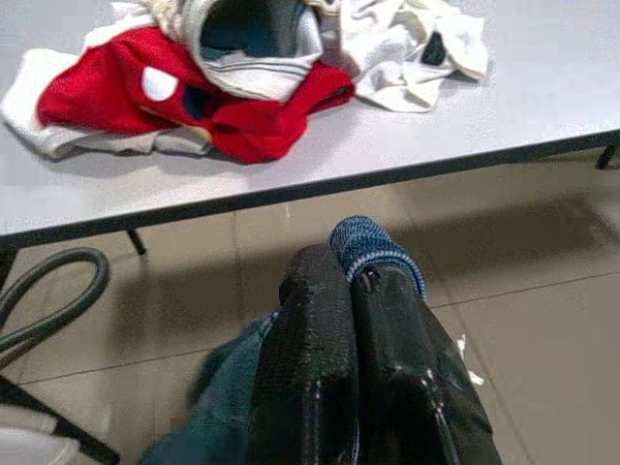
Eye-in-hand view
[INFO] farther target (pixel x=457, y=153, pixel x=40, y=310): pixel x=40, y=310
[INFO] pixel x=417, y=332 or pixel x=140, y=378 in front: pixel x=417, y=332
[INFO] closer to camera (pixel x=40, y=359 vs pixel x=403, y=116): pixel x=403, y=116
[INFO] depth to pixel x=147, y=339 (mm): 914
